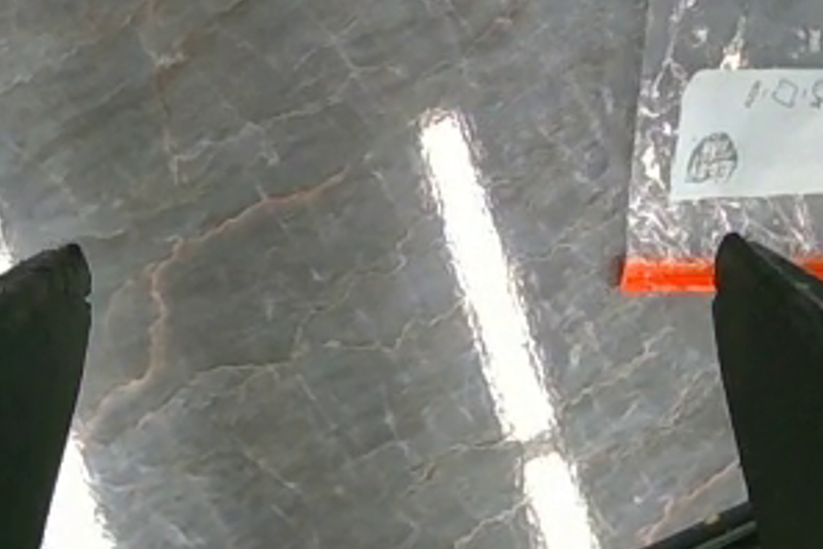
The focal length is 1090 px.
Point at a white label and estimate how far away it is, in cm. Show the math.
Position in the image: (760, 131)
Edges: (810, 71), (816, 193)
Size in the image = √((816 - 810)² + (193 - 71)²) = 122 px
Real size ≈ 5.2 cm
Depth = focal length × real size / size in the image = 1090 × 5.2 / 122 = 46.5 cm
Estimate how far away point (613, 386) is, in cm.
43.7
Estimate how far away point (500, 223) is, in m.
0.424
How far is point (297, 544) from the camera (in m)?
0.402
